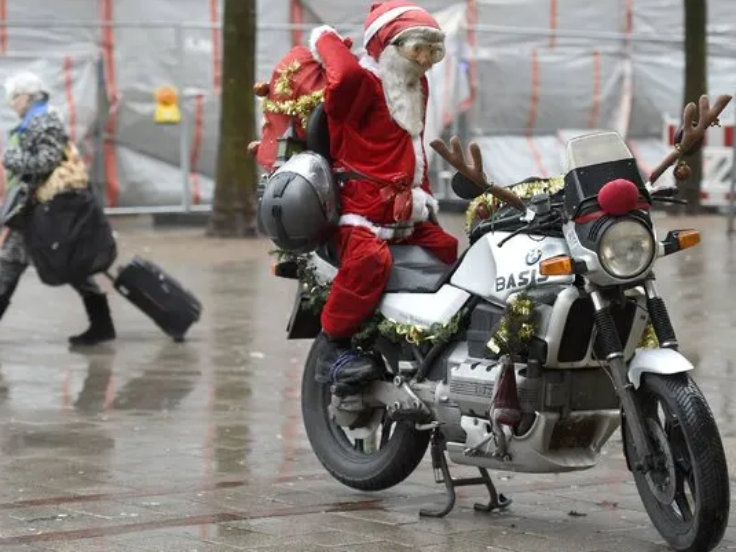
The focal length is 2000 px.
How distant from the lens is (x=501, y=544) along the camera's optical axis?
670 cm

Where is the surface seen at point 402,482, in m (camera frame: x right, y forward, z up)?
(0.14, 7.95, -0.82)

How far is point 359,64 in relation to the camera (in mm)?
7598

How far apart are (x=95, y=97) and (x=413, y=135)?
15339 millimetres

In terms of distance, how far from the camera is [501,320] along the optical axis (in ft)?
22.1

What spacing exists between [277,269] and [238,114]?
12236mm

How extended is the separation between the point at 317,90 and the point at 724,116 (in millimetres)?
17927

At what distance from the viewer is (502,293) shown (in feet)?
22.4

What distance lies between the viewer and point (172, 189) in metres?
22.8

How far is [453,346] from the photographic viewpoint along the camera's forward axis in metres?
7.19

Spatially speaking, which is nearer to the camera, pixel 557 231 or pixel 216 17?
pixel 557 231

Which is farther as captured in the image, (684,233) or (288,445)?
(288,445)

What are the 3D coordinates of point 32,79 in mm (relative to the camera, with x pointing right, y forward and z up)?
(-2115, 12615, 1240)

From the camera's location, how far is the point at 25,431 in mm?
9267

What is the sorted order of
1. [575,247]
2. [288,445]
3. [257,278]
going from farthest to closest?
[257,278] → [288,445] → [575,247]

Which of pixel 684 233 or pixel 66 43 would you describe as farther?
pixel 66 43

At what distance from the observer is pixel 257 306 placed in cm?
1463

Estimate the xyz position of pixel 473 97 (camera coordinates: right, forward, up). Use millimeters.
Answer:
(1334, 25264, 2252)

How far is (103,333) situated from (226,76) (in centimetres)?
764

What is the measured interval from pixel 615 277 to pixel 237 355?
590 centimetres

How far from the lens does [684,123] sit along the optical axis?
6.94 metres

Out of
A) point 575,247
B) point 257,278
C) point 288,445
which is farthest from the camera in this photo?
point 257,278

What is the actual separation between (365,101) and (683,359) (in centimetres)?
173
